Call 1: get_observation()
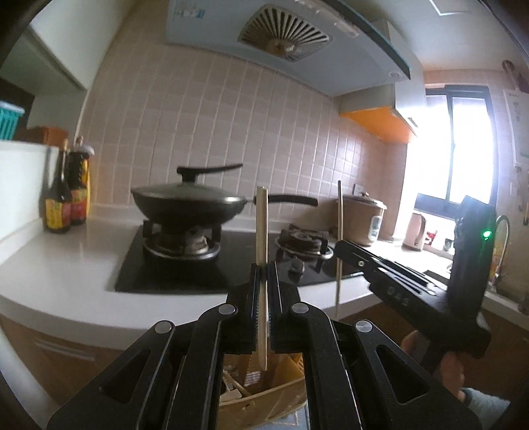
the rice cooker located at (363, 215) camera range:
35.7 inches
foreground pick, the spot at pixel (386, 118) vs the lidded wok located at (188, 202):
the lidded wok located at (188, 202)
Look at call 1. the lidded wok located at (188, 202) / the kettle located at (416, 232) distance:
50.6 inches
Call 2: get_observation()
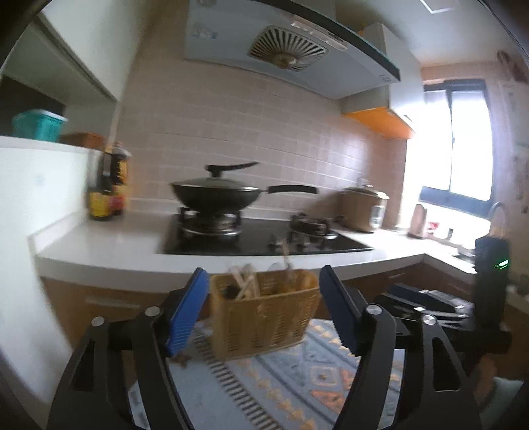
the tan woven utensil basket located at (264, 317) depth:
11.4 inches
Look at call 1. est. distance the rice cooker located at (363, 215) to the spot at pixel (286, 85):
29.0 inches
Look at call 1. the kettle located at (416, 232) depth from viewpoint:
40.2 inches
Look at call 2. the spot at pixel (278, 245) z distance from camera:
23.5 inches
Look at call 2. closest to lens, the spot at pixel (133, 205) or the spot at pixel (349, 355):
the spot at pixel (349, 355)
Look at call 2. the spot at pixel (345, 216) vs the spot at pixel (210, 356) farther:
the spot at pixel (345, 216)
